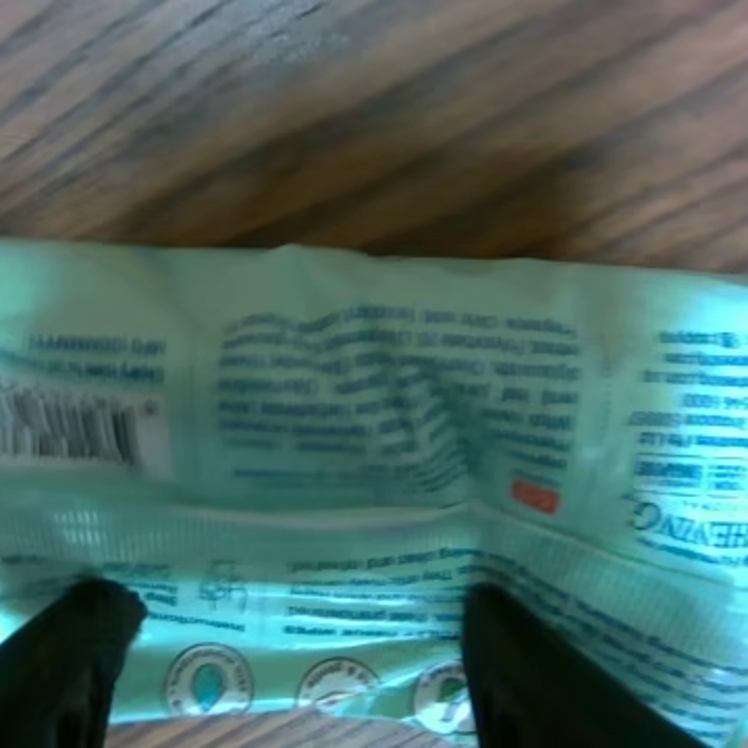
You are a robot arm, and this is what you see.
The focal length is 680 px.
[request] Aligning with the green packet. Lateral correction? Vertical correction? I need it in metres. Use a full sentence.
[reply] Depth aside, aligning with the green packet needs a move of 0.001 m right and 0.030 m up.
